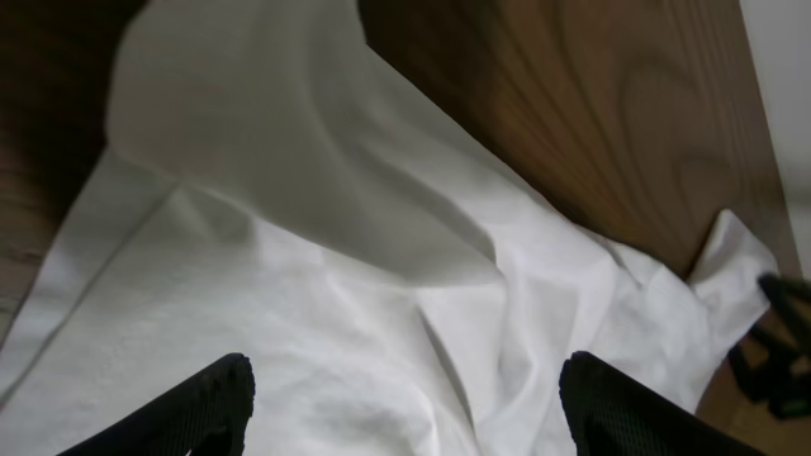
1. Operator check: the white fabric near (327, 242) left or right of TCP? Answer in JSON.
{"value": "left"}
2. How far should the end effector advance along its axis to be level with the white fabric (centimeters)? Answer in JSON.
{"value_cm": 5.2}
3. wrist camera vertical offset from the gripper's centerline to the white fabric
Give it in centimeters. Answer in JSON. Count up as positive.
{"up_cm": 0.7}
